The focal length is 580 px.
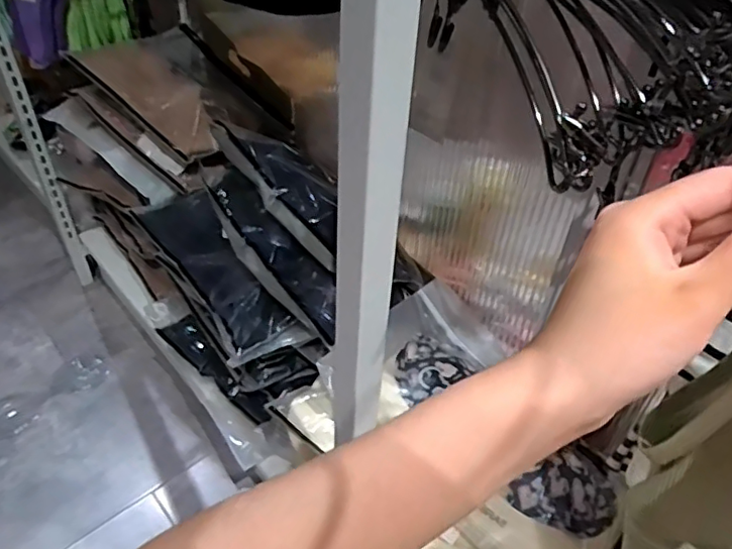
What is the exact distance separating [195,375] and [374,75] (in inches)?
28.03

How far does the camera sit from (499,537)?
560mm

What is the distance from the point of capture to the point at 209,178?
0.737 meters

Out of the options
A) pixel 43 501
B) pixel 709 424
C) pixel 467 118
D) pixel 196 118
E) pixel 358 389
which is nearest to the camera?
pixel 709 424

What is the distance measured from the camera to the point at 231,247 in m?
0.725

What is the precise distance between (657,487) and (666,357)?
0.157 metres

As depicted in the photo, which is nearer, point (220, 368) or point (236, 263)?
point (236, 263)

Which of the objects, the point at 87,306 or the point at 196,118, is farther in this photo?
the point at 87,306

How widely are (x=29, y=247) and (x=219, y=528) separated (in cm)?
112.0

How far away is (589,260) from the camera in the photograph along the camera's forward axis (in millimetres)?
229

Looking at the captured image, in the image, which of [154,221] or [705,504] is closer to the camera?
[705,504]

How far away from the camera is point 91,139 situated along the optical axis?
911 mm

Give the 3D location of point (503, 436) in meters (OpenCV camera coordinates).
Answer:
(0.052, 0.062, 0.221)

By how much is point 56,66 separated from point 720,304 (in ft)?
3.565

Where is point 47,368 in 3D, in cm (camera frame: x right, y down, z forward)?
(-54.9, 16.3, 100.2)

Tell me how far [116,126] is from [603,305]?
80.3cm

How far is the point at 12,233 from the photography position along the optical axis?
1.133 meters

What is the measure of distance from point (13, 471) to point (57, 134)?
57.7 centimetres

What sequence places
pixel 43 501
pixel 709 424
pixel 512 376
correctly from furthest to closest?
pixel 43 501
pixel 709 424
pixel 512 376

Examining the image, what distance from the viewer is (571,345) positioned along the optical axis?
0.217 metres

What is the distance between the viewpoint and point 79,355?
1028 mm

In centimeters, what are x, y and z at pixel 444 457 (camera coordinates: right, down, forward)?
(3.1, 7.1, 22.5)

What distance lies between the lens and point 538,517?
0.558 meters
